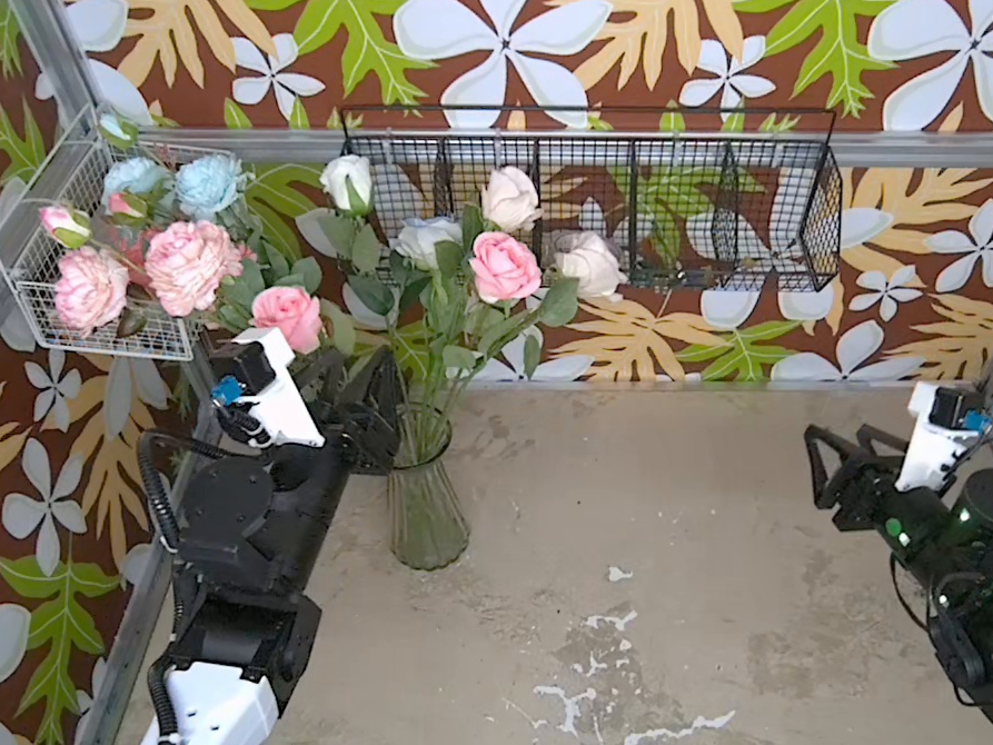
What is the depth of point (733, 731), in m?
0.91
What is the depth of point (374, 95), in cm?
91.9
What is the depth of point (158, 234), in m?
0.65
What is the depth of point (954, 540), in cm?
61.1
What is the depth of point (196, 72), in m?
0.90
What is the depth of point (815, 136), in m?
0.94
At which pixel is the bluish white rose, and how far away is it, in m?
(417, 238), 0.817 m
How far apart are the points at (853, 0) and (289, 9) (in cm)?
58.5
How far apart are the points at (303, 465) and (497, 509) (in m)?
0.50
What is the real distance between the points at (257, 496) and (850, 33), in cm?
77.6
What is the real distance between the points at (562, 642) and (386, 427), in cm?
42.7
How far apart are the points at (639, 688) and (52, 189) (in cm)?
83.0
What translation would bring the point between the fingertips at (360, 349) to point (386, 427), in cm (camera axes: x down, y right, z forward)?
6.6, 2.7, -2.7
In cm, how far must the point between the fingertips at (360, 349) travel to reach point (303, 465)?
12.2
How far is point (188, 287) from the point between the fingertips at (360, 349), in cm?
13.7
